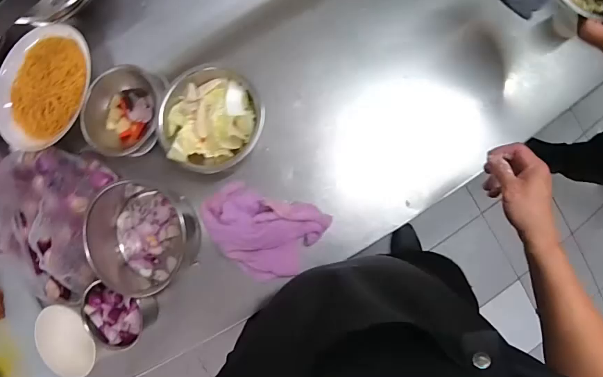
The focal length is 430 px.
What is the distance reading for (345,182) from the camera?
0.706 metres

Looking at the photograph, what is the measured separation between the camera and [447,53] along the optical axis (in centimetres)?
74.2

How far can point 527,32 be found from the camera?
0.732 m

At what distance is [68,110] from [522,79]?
0.882 m

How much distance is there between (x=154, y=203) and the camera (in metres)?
0.720

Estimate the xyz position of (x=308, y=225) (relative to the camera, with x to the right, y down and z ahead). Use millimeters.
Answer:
(11, 59, 686)

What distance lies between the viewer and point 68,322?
2.056ft

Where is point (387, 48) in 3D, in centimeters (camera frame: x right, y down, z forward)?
(15.5, -25.4, 73.5)

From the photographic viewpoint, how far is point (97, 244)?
682mm

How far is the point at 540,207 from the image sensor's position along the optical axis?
18.20 inches

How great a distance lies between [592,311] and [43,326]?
0.840 meters

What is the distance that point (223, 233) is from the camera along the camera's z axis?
666 mm

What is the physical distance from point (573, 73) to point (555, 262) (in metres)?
0.518

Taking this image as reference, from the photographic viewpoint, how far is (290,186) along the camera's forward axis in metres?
0.715

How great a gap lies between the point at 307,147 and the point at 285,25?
232 millimetres

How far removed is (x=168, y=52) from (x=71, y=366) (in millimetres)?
606

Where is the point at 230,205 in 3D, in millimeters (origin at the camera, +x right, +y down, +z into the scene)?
(-113, 27, 678)

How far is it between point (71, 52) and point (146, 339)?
0.562 m
